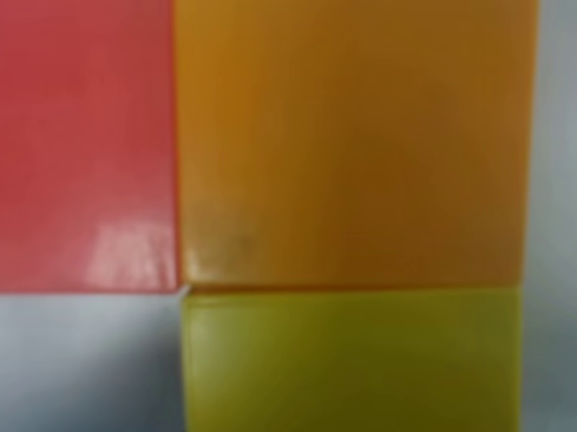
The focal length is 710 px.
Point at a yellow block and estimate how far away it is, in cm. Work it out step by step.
Pixel: (348, 426)
Opposite edges: (187, 426), (517, 426)
Size in pixels = 517 − 187 = 330 px
True size ≈ 4.1 cm
Depth = focal length × true size ÷ size in pixels = 710 × 4.1 ÷ 330 = 8.8 cm
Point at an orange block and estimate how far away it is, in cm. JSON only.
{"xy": [354, 142], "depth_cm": 8.5}
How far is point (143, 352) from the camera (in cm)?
11.7
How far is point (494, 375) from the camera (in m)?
0.088
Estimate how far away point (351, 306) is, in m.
0.086
